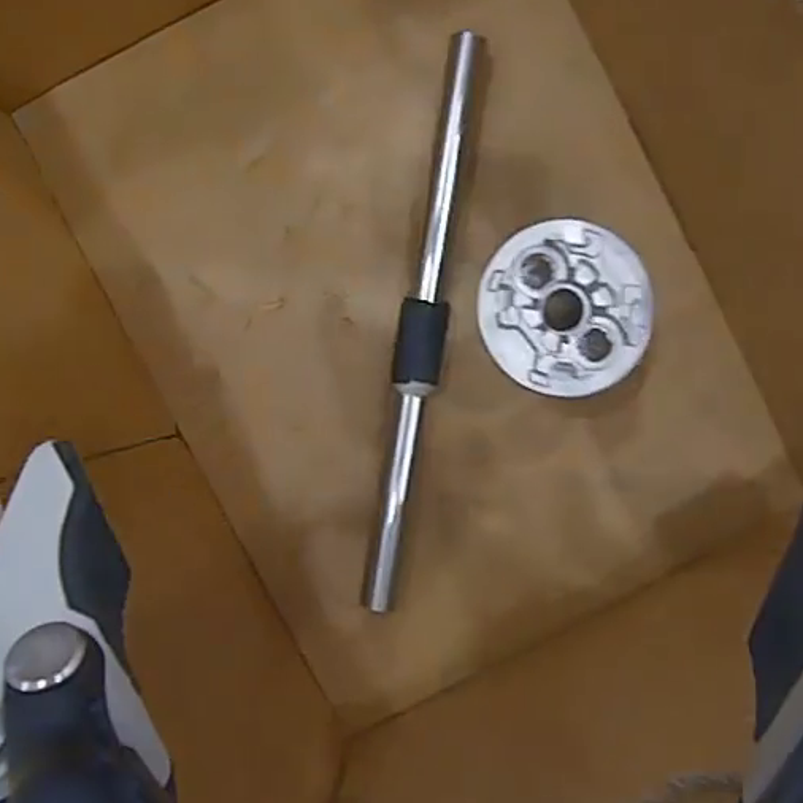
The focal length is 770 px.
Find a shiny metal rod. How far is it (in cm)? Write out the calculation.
Pixel: (419, 373)
Endpoints: (383, 611), (463, 31)
Apparent span = √((463 − 383)² + (611 − 31)²) = 585 px
Actual span ≈ 22.6 cm
Depth = focal length × actual span ÷ apparent span = 770 × 22.6 ÷ 585 = 29.7 cm
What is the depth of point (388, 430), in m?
0.308
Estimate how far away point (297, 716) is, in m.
0.284
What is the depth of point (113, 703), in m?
0.081
